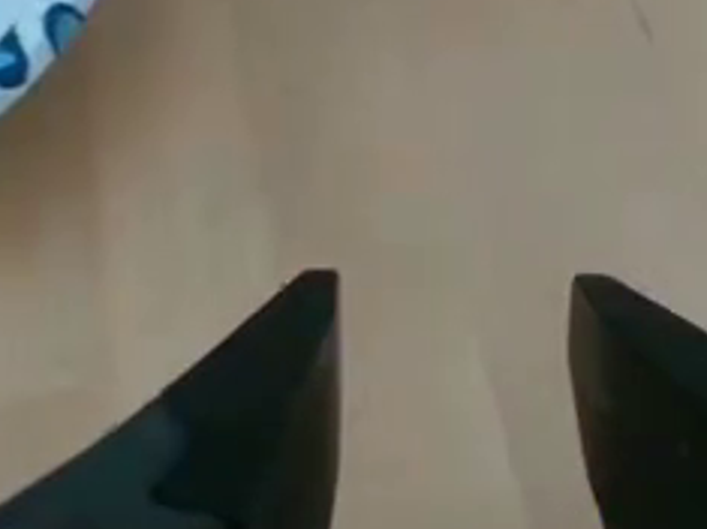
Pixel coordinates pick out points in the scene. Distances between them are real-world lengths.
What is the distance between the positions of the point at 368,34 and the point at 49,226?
0.353 feet

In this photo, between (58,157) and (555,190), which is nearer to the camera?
(555,190)

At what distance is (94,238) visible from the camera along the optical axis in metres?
0.278

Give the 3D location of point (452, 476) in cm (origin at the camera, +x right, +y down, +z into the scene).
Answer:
(2.4, 5.0, 23.9)

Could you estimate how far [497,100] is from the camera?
0.871 ft

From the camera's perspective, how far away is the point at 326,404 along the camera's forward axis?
0.085 m

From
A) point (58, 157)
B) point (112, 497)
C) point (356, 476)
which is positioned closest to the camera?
point (112, 497)

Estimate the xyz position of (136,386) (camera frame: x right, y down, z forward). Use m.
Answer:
(-0.057, 0.031, 0.263)

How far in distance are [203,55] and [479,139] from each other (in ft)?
0.291

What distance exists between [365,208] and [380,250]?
1.3 centimetres

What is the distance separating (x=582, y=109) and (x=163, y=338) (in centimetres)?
12.8

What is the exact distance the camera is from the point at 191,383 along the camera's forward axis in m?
0.077

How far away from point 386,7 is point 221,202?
0.075 m

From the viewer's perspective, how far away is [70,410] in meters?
0.264

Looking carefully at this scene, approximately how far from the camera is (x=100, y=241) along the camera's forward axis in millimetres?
278

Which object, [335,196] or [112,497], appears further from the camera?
[335,196]

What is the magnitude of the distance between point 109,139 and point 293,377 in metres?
0.226

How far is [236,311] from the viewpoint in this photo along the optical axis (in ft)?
0.864

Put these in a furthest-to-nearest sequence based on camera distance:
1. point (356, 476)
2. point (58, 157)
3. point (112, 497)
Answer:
point (58, 157) > point (356, 476) > point (112, 497)

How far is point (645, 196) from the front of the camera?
24.9 cm

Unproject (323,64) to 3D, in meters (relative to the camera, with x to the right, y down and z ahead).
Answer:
(-0.009, -0.059, 0.281)

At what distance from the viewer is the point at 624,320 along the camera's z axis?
0.301 feet
